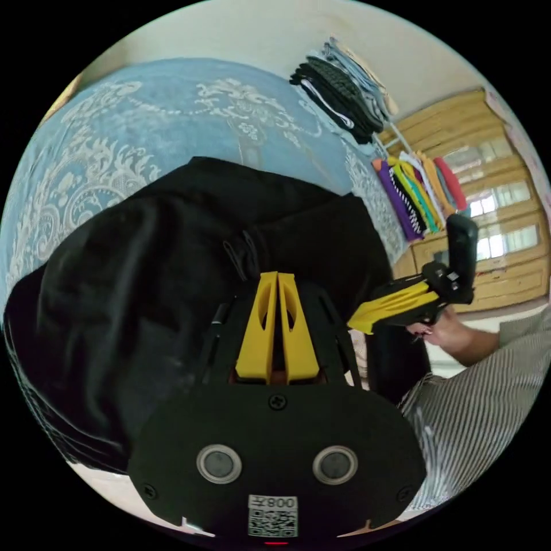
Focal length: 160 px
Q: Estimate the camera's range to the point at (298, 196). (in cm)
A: 27.8 cm
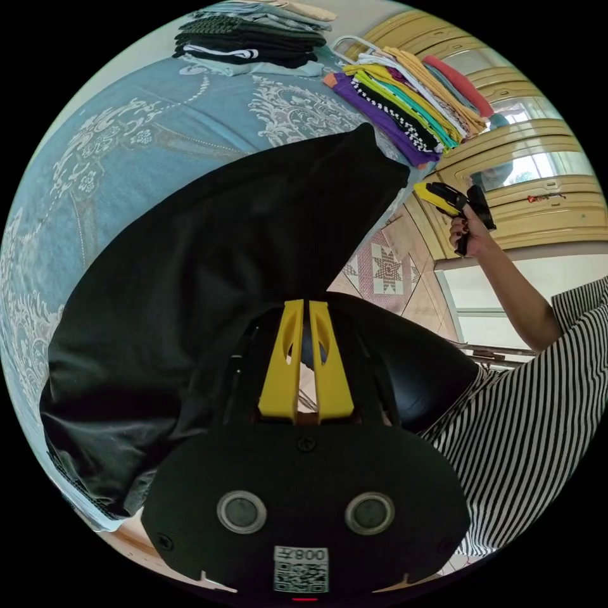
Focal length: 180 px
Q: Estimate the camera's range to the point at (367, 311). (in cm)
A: 27.8 cm
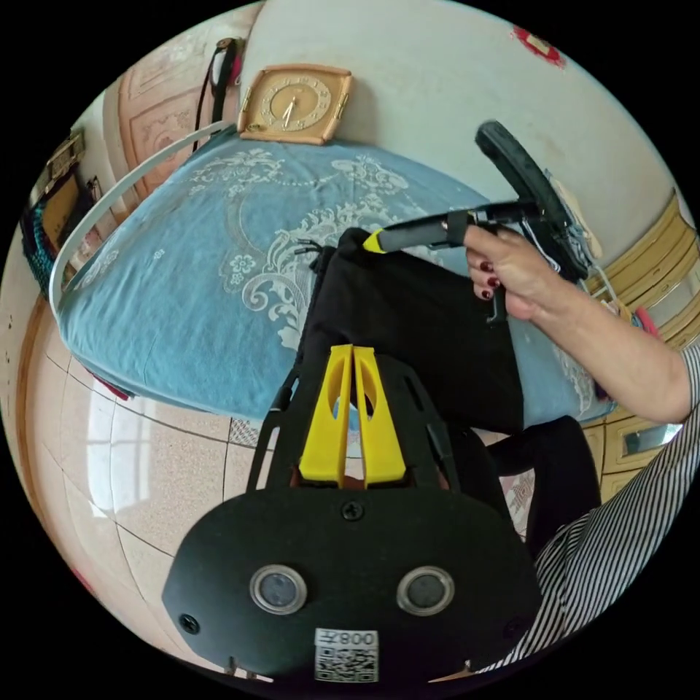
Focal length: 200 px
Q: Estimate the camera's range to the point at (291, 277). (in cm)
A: 31.1 cm
